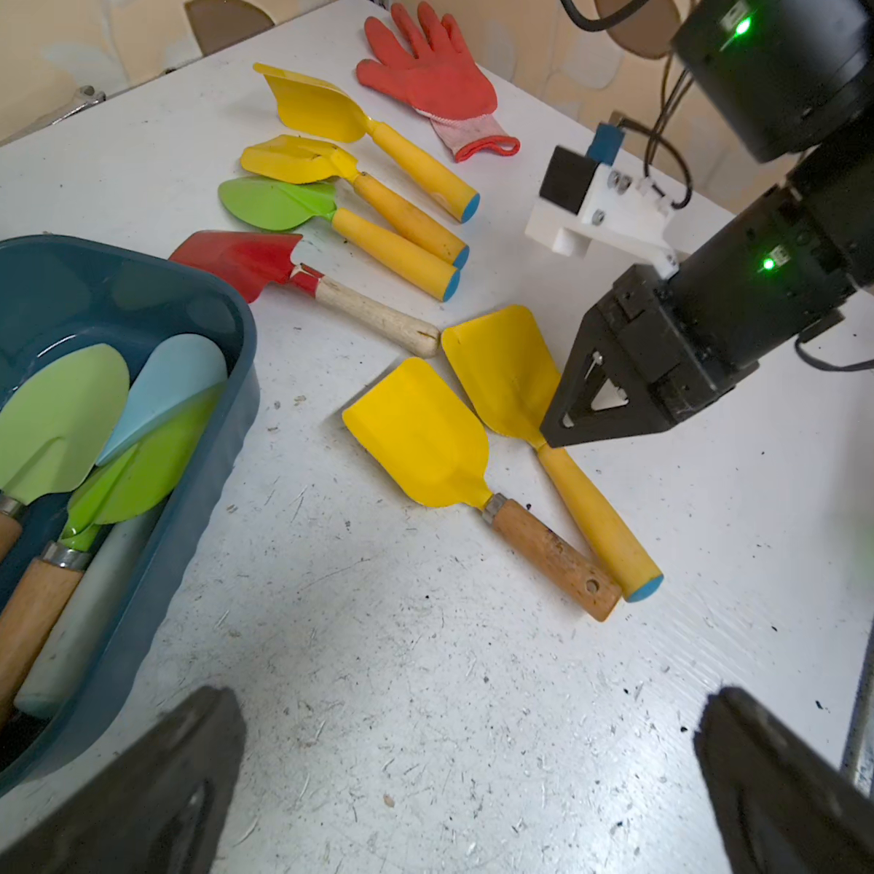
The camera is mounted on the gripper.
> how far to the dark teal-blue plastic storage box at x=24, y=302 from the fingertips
about 13.2 inches
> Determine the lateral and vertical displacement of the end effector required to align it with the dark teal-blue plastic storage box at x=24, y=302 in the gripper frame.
left 10.0 inches, then up 1.0 inches
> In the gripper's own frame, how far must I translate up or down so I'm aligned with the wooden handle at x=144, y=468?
down 1.4 inches
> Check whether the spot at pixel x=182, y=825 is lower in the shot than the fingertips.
yes
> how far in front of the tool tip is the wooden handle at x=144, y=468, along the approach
about 5.9 inches
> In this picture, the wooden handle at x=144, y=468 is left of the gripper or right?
left
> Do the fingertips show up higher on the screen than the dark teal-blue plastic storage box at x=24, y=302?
no
